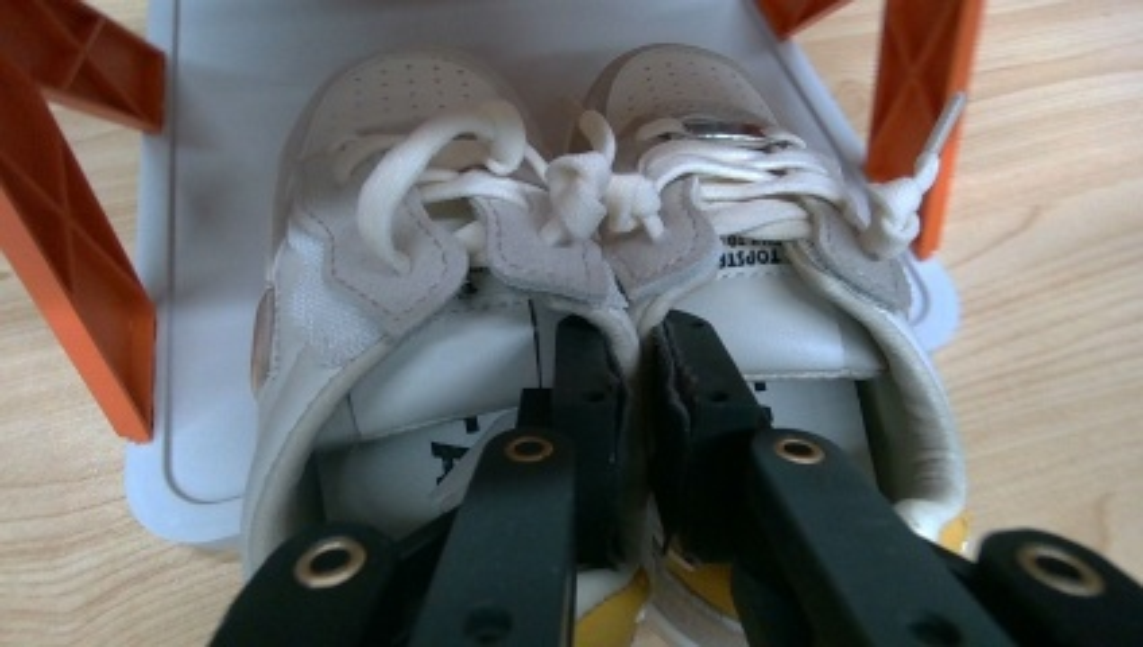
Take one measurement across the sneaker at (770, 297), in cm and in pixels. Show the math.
Real size ~ 4.8 cm
Edges: (632, 311), (906, 285)
Size in pixels = sqrt((906 - 632)**2 + (311 - 285)**2) = 275 px
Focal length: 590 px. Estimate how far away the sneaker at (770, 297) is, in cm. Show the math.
Depth = focal length * real size / size in pixels = 590 * 4.8 / 275 = 10.3 cm
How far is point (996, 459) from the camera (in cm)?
17.2
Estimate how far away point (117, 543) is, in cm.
15.0
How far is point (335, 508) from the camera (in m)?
0.09
